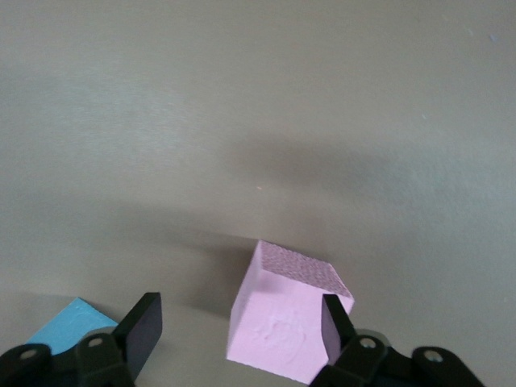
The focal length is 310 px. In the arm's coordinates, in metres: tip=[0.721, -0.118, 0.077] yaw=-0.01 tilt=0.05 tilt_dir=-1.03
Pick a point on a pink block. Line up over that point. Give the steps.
Pink block: at (275, 324)
Spot straight below the gripper: (242, 285)
Offset right in the picture ≈ 0.019 m
Offset up in the picture ≈ -0.019 m
Picture right, in the arm's axes = (cos(yaw), sin(yaw)) = (cos(-0.01), sin(-0.01)) = (1.000, -0.010)
Picture up, in the arm's axes = (-sin(yaw), cos(yaw)) = (0.010, 1.000)
Move = offset right × picture right + offset up × picture up = 0.019 × (1.000, -0.010) + (-0.019) × (0.010, 1.000) = (0.019, -0.019) m
New position = tip + move = (0.721, -0.118) + (0.019, -0.019) = (0.740, -0.137) m
Length of the move = √(0.019² + (-0.019)²) = 0.027 m
Lined up before the move (within 0.02 m)? 0.027 ≥ 0.02, so no
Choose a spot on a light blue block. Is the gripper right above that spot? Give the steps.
Light blue block: at (79, 318)
Spot straight below the gripper: (242, 285)
Offset right in the picture ≈ -0.124 m
Offset up in the picture ≈ -0.033 m
Picture right, in the arm's axes = (cos(yaw), sin(yaw)) = (cos(-0.01), sin(-0.01)) = (1.000, -0.010)
Picture up, in the arm's axes = (-sin(yaw), cos(yaw)) = (0.010, 1.000)
Move = offset right × picture right + offset up × picture up = -0.124 × (1.000, -0.010) + (-0.033) × (0.010, 1.000) = (-0.124, -0.032) m
New position = tip + move = (0.721, -0.118) + (-0.124, -0.032) = (0.597, -0.150) m
Length of the move = √((-0.124)² + (-0.032)²) = 0.128 m
Lined up (within 0.02 m)? 0.128 ≥ 0.02, so no
